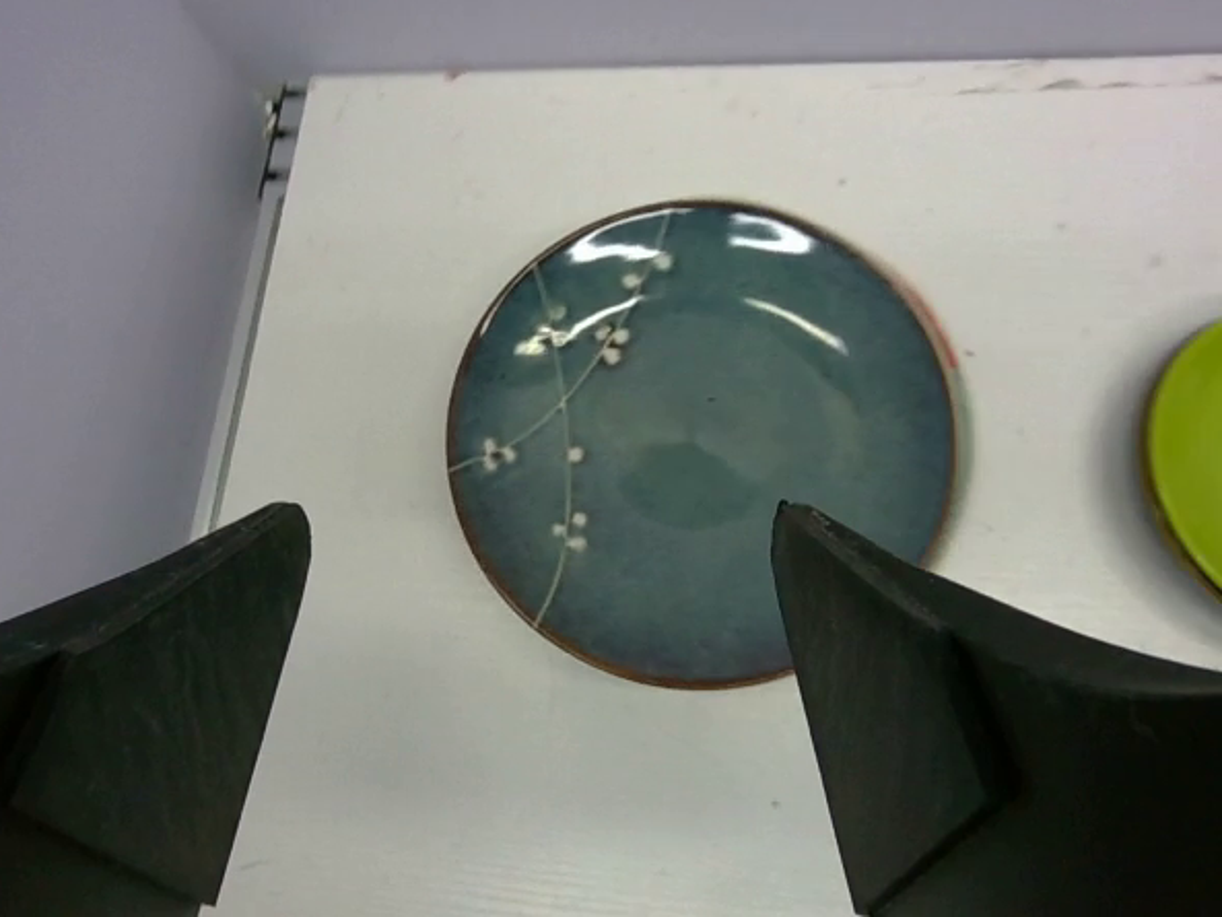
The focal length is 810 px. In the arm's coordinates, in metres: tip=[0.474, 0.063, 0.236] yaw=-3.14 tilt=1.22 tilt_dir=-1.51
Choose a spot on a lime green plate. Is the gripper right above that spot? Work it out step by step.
Lime green plate: pixel (1183, 437)
Spot straight below the gripper: (631, 623)
Gap right in the picture ~ 0.230 m
Gap up in the picture ~ 0.072 m
Picture right, in the arm's axes = (cos(yaw), sin(yaw)) = (cos(-3.14), sin(-3.14)) = (-1.000, -0.002)
Picture up, in the arm's axes = (-sin(yaw), cos(yaw)) = (0.002, -1.000)
Move = gap right * picture right + gap up * picture up = 0.230 * (-1.000, -0.002) + 0.072 * (0.002, -1.000) = (-0.230, -0.072) m
New position = tip + move = (0.474, 0.063) + (-0.230, -0.072) = (0.244, -0.009) m
Distance to move = sqrt((-0.230)**2 + (-0.072)**2) = 0.241 m
Lined up (within 0.02 m)? 0.241 >= 0.02, so no
